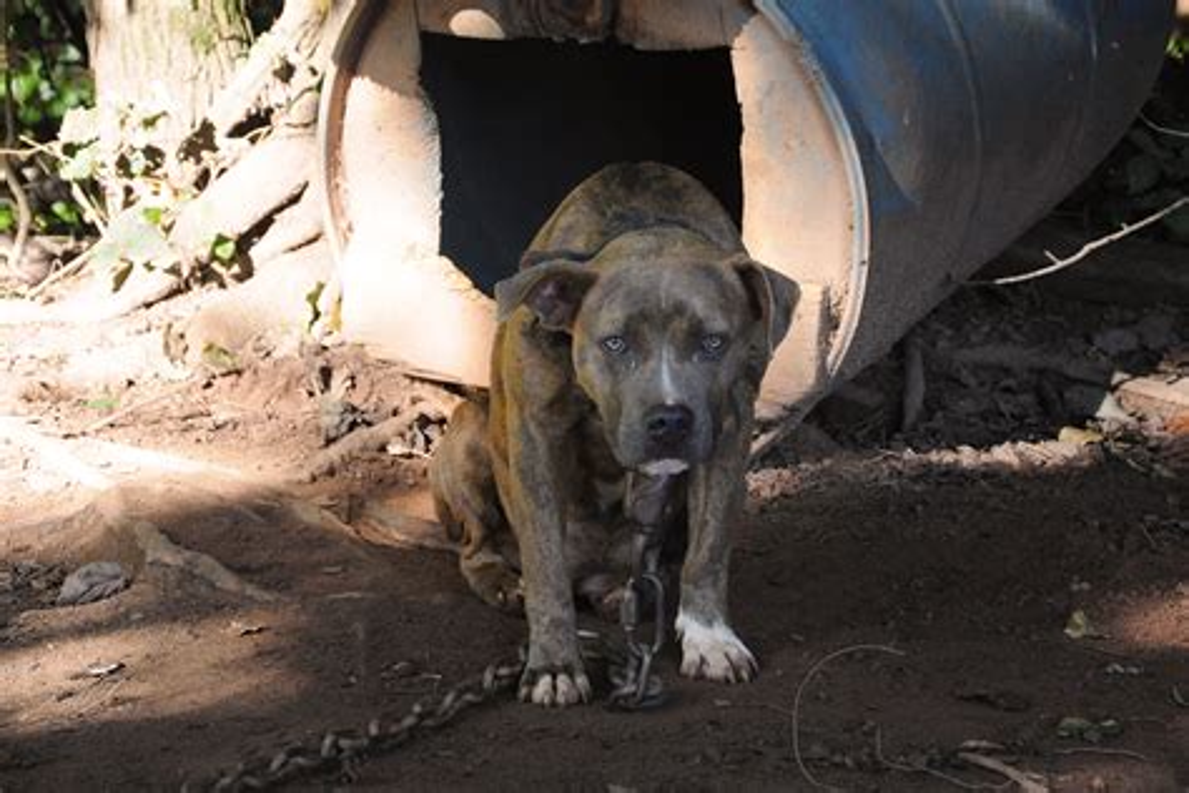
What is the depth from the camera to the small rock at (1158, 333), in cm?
729.1
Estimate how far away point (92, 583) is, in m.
5.29
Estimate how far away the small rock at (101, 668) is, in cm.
469.1
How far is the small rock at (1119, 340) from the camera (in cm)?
727.7
